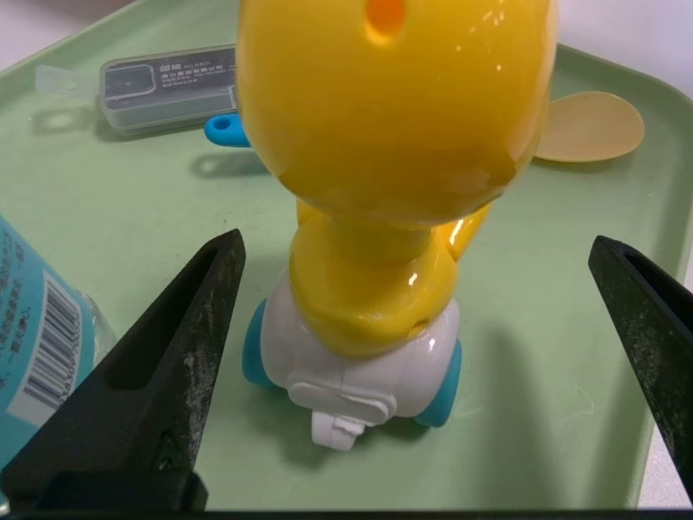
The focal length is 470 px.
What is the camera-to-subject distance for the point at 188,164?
0.617 ft

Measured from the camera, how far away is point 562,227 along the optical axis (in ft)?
0.564

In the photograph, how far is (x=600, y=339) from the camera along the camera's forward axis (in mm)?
146

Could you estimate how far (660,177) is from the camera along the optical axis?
0.188 metres

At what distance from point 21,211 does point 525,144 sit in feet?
0.587

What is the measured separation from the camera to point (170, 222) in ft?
0.561

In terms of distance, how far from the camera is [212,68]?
199mm

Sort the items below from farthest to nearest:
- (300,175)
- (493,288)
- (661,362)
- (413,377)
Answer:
(493,288) → (413,377) → (661,362) → (300,175)

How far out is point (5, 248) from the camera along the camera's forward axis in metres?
0.091

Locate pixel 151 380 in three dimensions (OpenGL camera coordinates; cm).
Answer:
(-3.1, -1.9, -7.7)

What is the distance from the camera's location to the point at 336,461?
0.412ft

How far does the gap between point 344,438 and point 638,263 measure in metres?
0.080

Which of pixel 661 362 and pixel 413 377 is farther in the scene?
pixel 413 377

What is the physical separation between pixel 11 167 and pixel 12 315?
124mm

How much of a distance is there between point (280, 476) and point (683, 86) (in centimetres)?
26.5

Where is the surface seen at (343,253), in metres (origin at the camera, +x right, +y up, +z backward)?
(0.000, 0.001, -0.096)

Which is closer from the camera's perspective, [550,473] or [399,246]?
[399,246]

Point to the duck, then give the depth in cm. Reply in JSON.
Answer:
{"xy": [380, 216], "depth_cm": 6.5}
